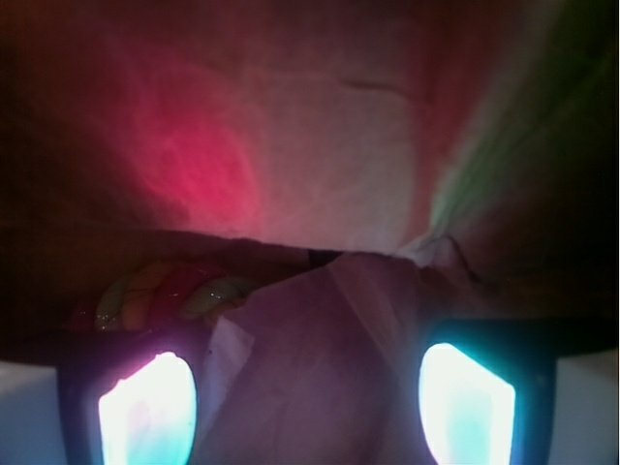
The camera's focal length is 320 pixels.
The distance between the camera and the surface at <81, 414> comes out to two inches.
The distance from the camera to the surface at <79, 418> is two inches.
